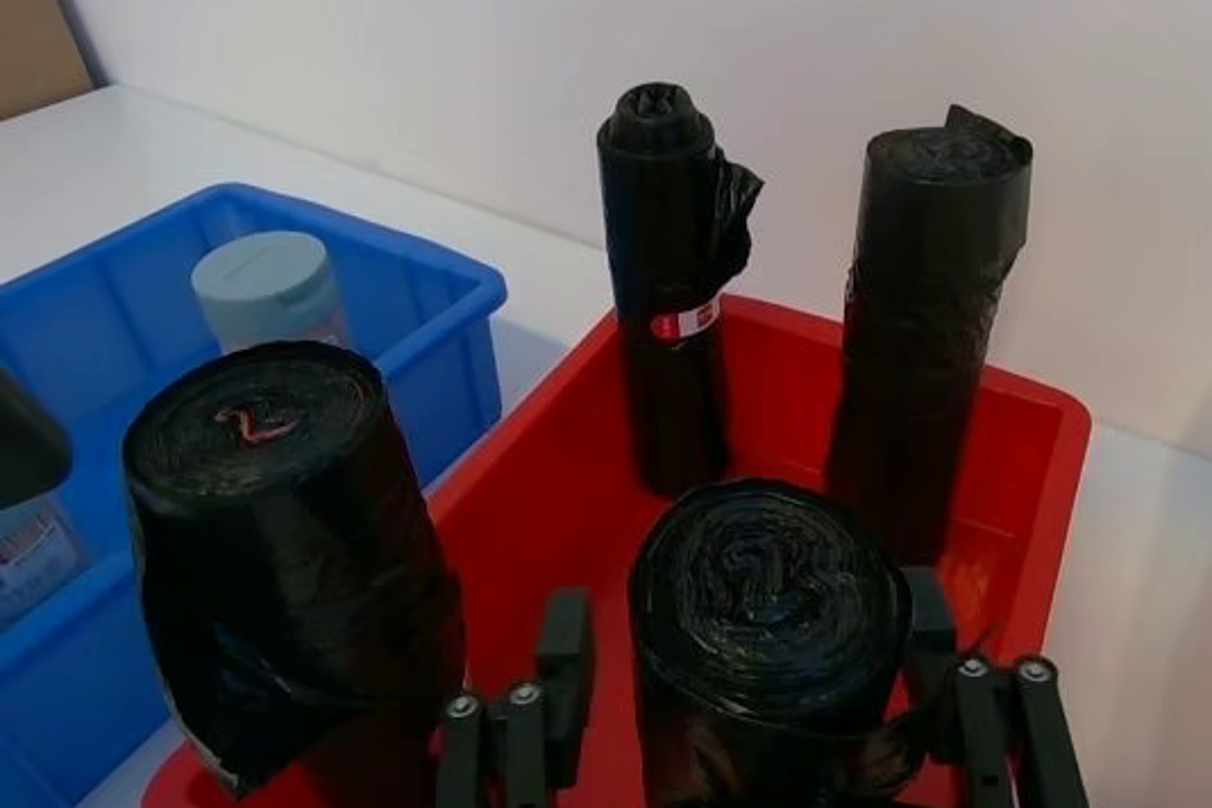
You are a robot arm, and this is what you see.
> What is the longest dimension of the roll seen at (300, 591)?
78 millimetres.
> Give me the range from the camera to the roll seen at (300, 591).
163 millimetres.
